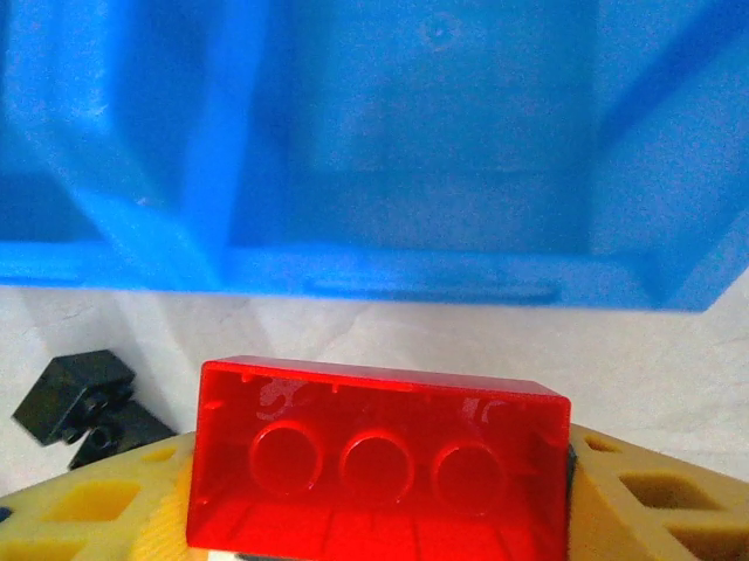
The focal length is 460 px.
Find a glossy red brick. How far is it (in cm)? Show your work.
Location: (339, 462)
Edges: (196, 451), (566, 483)
Span in the image = √((566 − 196)² + (483 − 451)²) = 371 px
Real span ≈ 6.3 cm
Distance = focal length × real span ÷ span in the image = 460 × 6.3 ÷ 371 = 7.8 cm
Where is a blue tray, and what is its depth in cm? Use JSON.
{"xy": [540, 152], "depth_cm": 18.5}
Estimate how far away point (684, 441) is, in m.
0.175
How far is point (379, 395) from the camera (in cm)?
7.8
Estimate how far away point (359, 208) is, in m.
0.195
